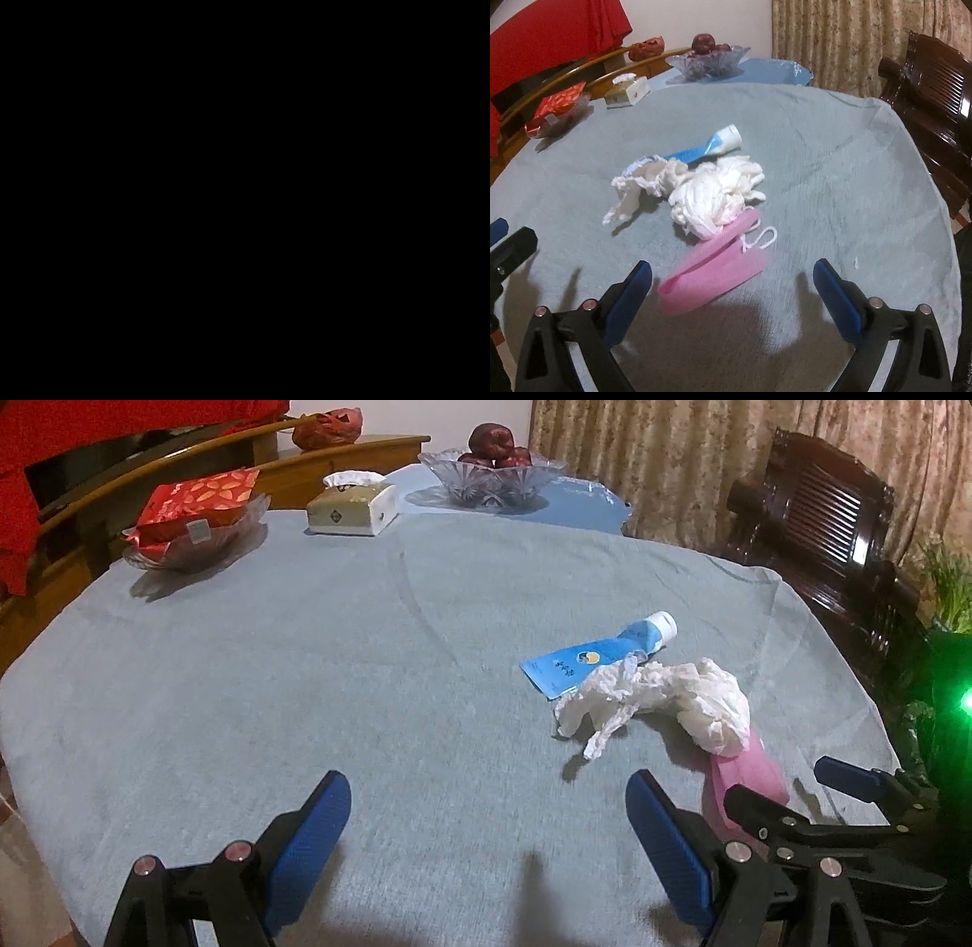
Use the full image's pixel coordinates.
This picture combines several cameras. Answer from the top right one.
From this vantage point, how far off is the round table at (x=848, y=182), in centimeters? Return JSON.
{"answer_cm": 18.8}
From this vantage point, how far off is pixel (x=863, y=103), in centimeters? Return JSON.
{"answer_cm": 30.4}
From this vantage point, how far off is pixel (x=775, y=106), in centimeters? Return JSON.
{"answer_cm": 31.9}
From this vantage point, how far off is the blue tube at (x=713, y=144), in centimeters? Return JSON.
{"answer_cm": 21.8}
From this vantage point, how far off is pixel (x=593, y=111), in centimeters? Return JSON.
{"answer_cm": 52.1}
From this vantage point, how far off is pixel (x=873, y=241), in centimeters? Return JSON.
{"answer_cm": 13.8}
